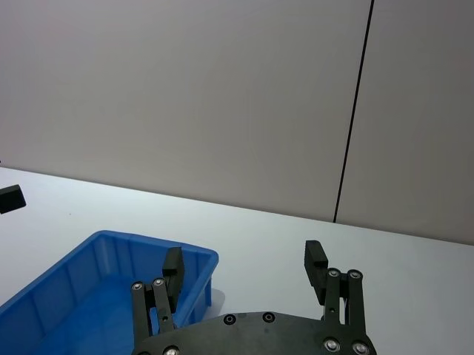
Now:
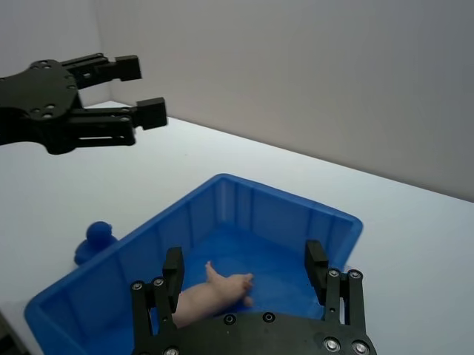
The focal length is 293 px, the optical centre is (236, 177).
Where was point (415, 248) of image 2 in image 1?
[270, 264]
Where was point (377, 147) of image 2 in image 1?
[241, 185]
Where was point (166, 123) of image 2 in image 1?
[25, 205]
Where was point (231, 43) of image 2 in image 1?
[106, 105]
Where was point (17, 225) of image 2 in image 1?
out of view
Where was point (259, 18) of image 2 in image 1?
[128, 85]
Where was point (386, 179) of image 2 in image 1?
[253, 210]
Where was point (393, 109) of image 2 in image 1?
[247, 154]
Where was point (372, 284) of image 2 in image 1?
[238, 301]
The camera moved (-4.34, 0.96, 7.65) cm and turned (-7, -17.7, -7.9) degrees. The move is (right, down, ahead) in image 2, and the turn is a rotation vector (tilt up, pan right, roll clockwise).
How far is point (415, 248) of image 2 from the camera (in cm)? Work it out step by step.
Match in image 1: (270, 264)
Lens distortion: small
Corrected for the turn = (270, 264) rotated by (7, 17.7, 7.9) degrees = (355, 242)
Disparity in x = 355 - 415 = -60 px
Pixels from centre = 355 - 236 = 119 px
Depth = (focal length * move right - pixels from centre * move ahead) / disparity = (293 * (-4.34) - 119 * 7.65) / (-60) = (-1271.62 - 910.35) / (-60) = -2181.97 / (-60) = 36.4 cm
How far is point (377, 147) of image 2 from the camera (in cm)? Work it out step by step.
Match in image 1: (241, 185)
Lens distortion: small
Corrected for the turn = (241, 185) rotated by (7, 17.7, 7.9) degrees = (336, 156)
Disparity in x = 336 - 377 = -41 px
Pixels from centre = 336 - 236 = 100 px
Depth = (focal length * move right - pixels from centre * move ahead) / disparity = (293 * (-4.34) - 100 * 7.65) / (-41) = (-1271.62 - 765) / (-41) = -2036.62 / (-41) = 49.7 cm
